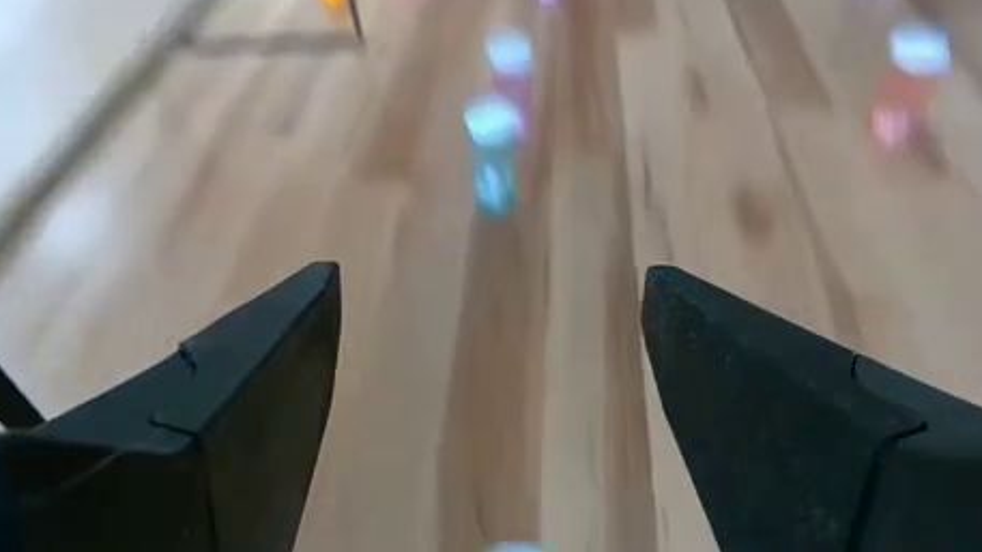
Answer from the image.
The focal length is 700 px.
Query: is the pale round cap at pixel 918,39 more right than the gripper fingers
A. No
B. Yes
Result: B
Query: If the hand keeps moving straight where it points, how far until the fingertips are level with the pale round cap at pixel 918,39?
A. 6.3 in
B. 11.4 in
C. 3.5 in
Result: B
